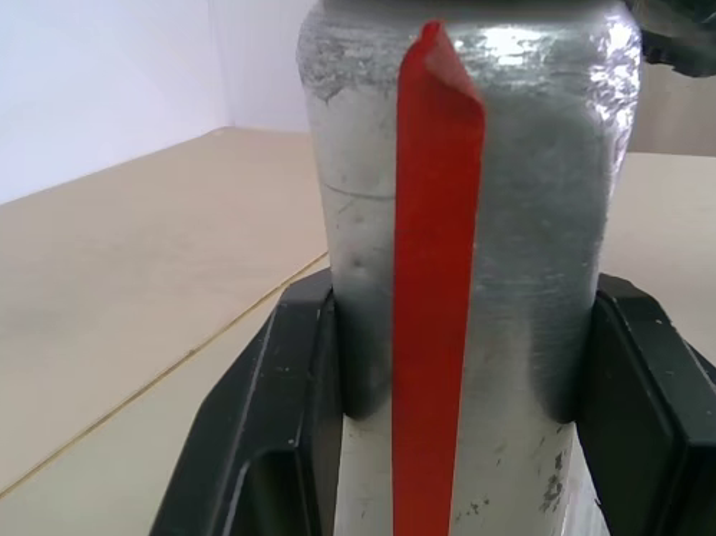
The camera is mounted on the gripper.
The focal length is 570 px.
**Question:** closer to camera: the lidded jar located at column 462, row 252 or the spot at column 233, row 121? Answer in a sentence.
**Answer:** Weighing the lidded jar located at column 462, row 252 against the spot at column 233, row 121 for camera distance, the nearer is the lidded jar located at column 462, row 252.

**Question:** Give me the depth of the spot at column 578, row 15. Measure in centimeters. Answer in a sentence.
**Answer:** The spot at column 578, row 15 lies at roughly 5.9cm from the camera.

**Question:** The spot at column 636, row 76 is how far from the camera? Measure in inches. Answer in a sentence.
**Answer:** The estimated depth of the spot at column 636, row 76 from the camera is 2.5in.

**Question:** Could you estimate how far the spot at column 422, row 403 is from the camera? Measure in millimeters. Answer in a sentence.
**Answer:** Along the camera's viewing axis, the spot at column 422, row 403 is 78mm out.

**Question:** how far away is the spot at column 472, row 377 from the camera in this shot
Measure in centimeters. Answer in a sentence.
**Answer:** In this image, the depth of the spot at column 472, row 377 is roughly 7.5cm.

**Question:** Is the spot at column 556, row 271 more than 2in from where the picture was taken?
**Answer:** yep

